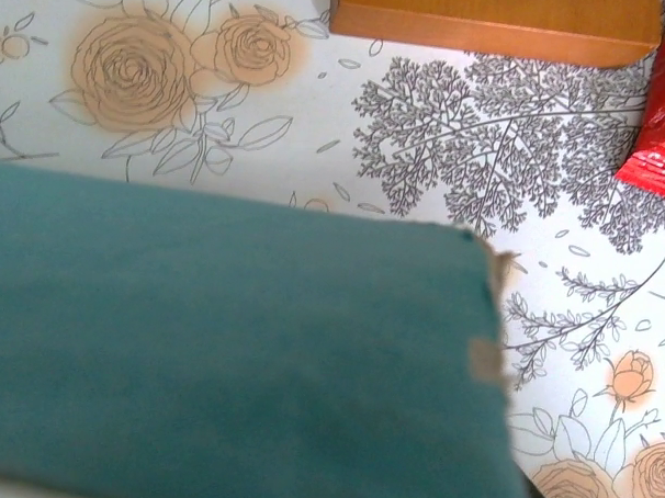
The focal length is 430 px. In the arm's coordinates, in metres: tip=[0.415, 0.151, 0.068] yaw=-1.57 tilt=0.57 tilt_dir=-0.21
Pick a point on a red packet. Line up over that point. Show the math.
Red packet: pixel (645, 144)
Going straight down, the gripper lands at: (313, 388)
Gap right in the picture ≈ 0.131 m
Gap up in the picture ≈ 0.078 m
Picture right, in the arm's axes = (cos(yaw), sin(yaw)) = (cos(-1.57), sin(-1.57)) = (0.001, -1.000)
Picture up, in the arm's axes = (-sin(yaw), cos(yaw)) = (1.000, 0.001)
Move = gap right × picture right + gap up × picture up = 0.131 × (0.001, -1.000) + 0.078 × (1.000, 0.001) = (0.078, -0.131) m
New position = tip + move = (0.415, 0.151) + (0.078, -0.131) = (0.493, 0.020) m
Distance to move = √(0.078² + (-0.131)²) = 0.152 m
Lined up before the move (within 0.02 m)? 0.152 ≥ 0.02, so no
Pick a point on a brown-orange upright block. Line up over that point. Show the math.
Brown-orange upright block: pixel (489, 12)
Going straight down, the gripper lands at: (313, 388)
Gap right in the picture ≈ 0.065 m
Gap up in the picture ≈ 0.119 m
Picture right, in the arm's axes = (cos(yaw), sin(yaw)) = (cos(-1.57), sin(-1.57)) = (0.001, -1.000)
Picture up, in the arm's axes = (-sin(yaw), cos(yaw)) = (1.000, 0.001)
Move = gap right × picture right + gap up × picture up = 0.065 × (0.001, -1.000) + 0.119 × (1.000, 0.001) = (0.119, -0.065) m
New position = tip + move = (0.415, 0.151) + (0.119, -0.065) = (0.534, 0.086) m
Distance to move = √(0.119² + (-0.065)²) = 0.136 m
Lined up before the move (within 0.02 m)? 0.136 ≥ 0.02, so no
